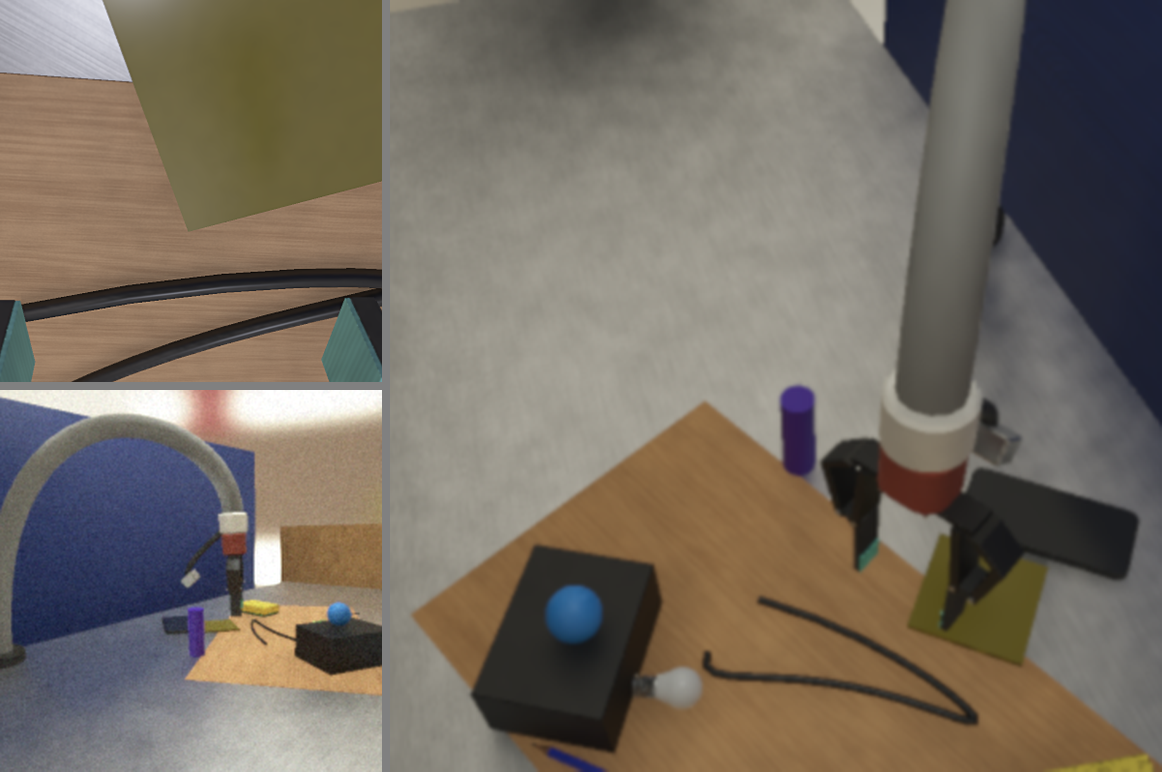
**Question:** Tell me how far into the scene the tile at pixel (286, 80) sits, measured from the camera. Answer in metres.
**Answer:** 0.118 metres

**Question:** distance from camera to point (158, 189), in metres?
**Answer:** 0.141 metres

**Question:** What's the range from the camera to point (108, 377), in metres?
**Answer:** 0.190 metres

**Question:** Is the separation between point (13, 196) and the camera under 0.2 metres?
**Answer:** Yes

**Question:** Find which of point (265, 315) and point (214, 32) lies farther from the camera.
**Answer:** Point (265, 315)

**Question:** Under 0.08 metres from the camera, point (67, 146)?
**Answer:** No

